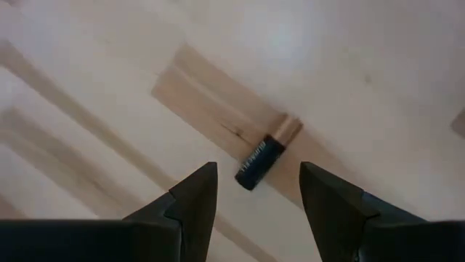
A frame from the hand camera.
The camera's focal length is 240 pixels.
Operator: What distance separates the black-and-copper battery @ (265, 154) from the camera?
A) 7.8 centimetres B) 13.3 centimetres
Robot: B) 13.3 centimetres
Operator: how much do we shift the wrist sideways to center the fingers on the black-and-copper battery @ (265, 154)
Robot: right: 0.6 centimetres
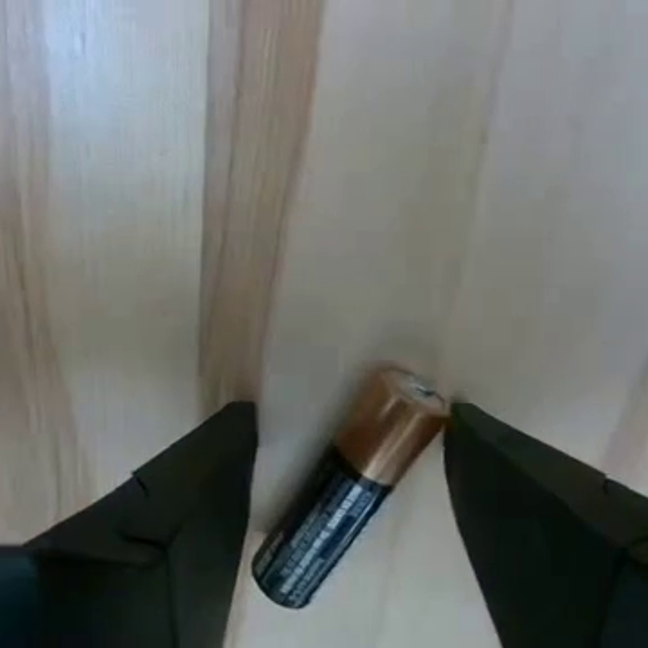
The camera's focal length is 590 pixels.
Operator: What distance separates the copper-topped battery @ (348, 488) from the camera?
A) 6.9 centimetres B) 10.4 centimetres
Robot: B) 10.4 centimetres
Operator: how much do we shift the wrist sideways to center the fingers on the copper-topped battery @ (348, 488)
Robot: right: 0.1 centimetres
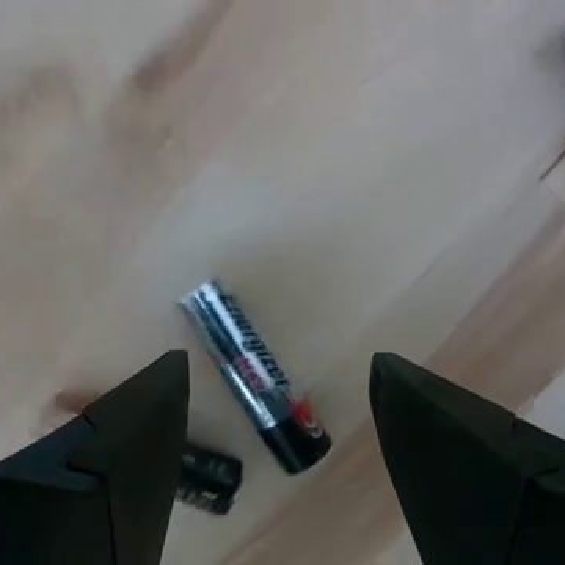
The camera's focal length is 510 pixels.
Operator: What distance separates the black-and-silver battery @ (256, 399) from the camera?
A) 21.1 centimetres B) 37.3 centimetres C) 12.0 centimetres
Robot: C) 12.0 centimetres
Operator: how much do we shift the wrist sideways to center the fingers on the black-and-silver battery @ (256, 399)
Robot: left: 0.6 centimetres
